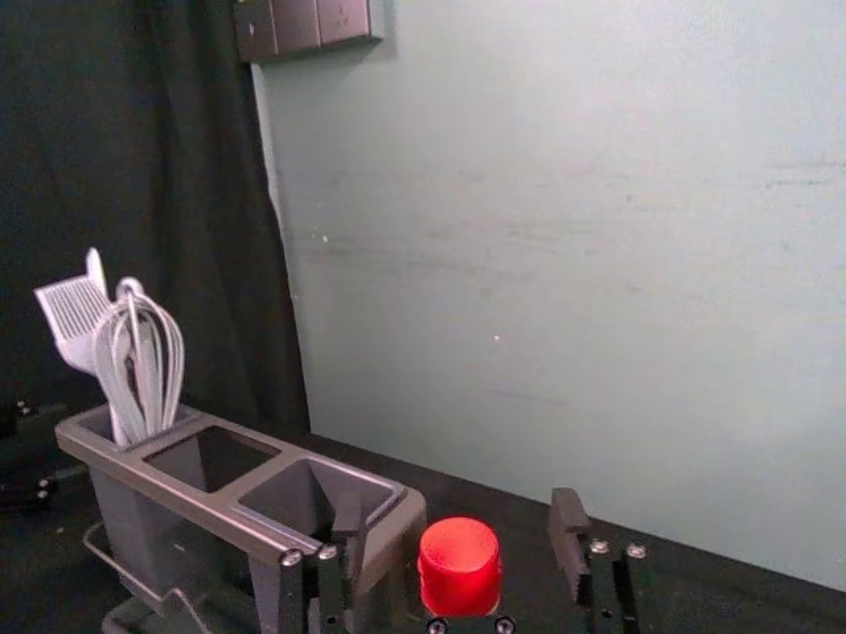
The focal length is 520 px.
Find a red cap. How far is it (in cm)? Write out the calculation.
Pixel: (460, 568)
Endpoints: (417, 567), (501, 567)
Apparent size = 501 - 417 = 84 px
True size: about 3.1 cm
Distance = focal length * true size / apparent size = 520 * 3.1 / 84 = 19.2 cm
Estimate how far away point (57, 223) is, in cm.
75.4
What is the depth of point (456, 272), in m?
0.801
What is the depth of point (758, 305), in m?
0.609
